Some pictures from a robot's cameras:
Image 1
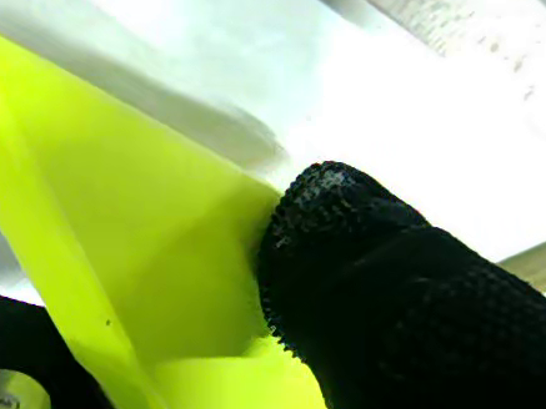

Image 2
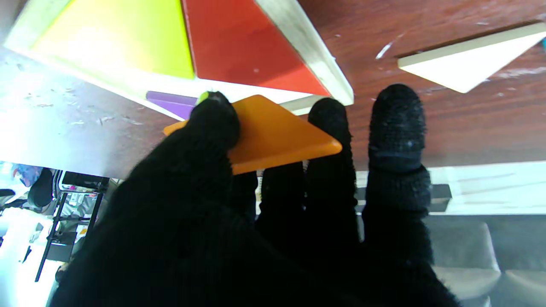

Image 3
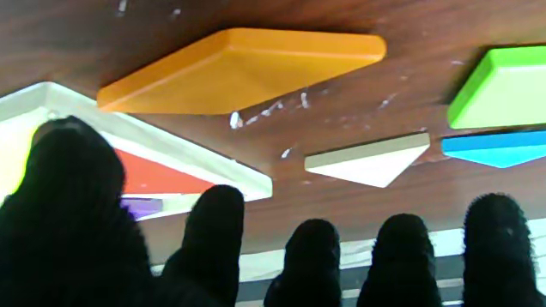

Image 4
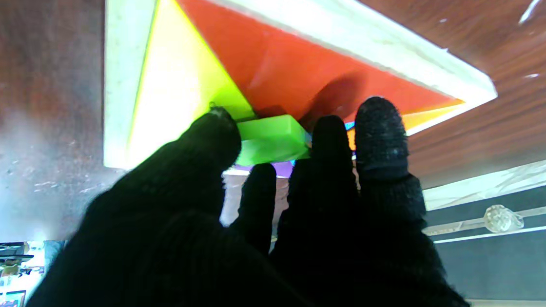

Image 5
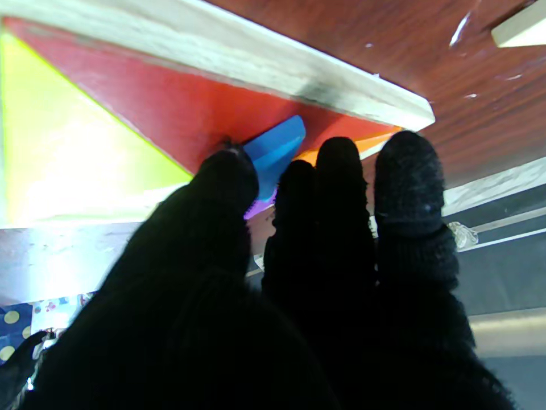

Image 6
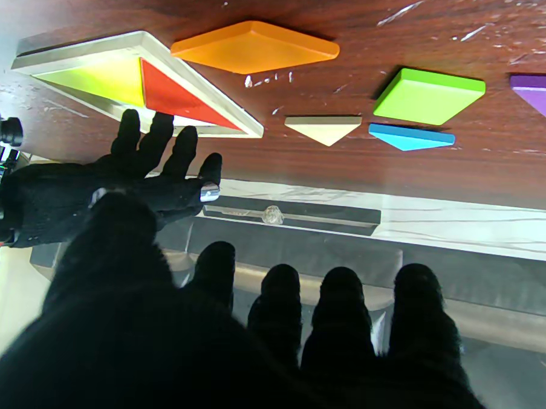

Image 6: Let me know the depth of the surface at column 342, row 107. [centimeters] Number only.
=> 25.3
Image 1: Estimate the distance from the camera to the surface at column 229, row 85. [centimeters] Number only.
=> 9.7
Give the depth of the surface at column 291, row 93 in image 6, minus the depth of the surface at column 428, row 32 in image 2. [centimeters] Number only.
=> 12.5
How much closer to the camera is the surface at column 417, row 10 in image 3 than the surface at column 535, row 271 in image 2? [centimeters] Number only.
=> 18.7
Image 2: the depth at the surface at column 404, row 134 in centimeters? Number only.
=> 9.1
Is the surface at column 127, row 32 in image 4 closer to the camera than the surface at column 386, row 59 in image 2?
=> yes
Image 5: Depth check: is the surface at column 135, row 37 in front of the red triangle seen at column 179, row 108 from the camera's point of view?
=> yes
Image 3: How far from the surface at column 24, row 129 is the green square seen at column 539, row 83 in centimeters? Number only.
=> 18.5
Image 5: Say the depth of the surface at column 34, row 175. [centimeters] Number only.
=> 10.7
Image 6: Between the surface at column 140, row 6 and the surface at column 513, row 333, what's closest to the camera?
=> surface at column 140, row 6
